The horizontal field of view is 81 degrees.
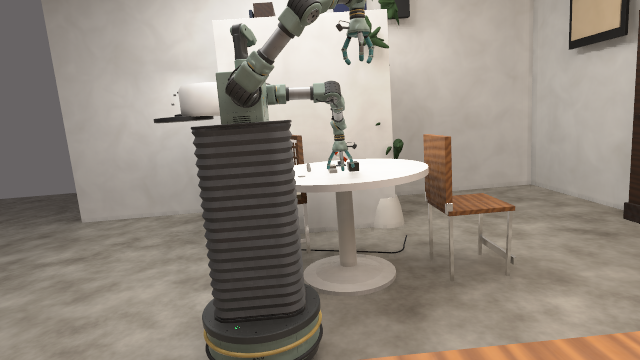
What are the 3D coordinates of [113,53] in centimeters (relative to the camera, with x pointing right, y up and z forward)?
(-248.1, 152.0, 451.2)

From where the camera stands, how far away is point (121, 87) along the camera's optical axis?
4578mm

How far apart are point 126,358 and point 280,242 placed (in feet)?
3.386

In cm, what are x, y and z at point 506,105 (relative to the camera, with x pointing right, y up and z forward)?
(240.7, 96.2, 484.9)

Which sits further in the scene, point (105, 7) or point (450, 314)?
point (105, 7)

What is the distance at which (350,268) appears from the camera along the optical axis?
252.6 centimetres

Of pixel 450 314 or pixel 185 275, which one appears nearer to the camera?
pixel 450 314

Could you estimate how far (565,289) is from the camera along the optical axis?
85.78 inches

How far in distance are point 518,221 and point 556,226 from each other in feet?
1.012

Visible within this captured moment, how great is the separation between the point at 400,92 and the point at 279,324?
3.806 metres

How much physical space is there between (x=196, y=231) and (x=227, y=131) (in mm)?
2791

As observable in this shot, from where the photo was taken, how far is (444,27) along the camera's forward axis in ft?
15.277

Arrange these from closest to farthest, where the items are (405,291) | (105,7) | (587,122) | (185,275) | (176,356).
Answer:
(176,356) < (405,291) < (185,275) < (587,122) < (105,7)

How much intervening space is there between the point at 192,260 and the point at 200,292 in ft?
2.226

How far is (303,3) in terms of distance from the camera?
1.216 meters

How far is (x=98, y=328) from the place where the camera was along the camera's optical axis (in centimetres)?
214.5

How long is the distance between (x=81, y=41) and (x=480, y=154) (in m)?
5.141

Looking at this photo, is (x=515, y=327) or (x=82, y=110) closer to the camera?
(x=515, y=327)

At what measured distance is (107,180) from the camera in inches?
186.85

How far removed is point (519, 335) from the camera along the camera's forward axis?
5.842ft

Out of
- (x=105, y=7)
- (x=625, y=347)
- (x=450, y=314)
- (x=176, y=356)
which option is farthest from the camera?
(x=105, y=7)

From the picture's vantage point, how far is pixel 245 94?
4.442 ft

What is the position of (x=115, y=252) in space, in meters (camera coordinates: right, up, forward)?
(-1.906, -0.676, 3.500)
